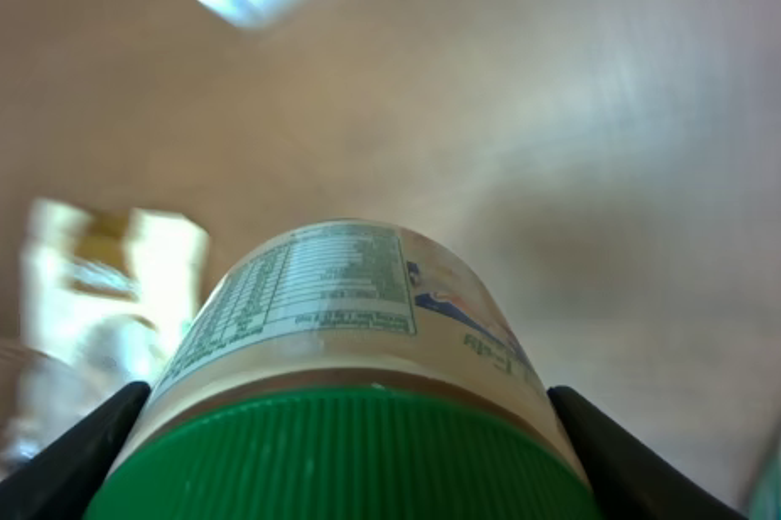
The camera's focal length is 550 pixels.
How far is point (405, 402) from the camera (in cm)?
6.7
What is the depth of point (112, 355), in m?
0.382
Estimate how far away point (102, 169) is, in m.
0.405
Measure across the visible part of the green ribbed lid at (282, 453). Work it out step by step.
Actual span ≈ 5.3 cm
Opposite edges: (133, 454), (548, 452)
Apparent span = √((548 − 133)² + (454 − 452)²) = 415 px
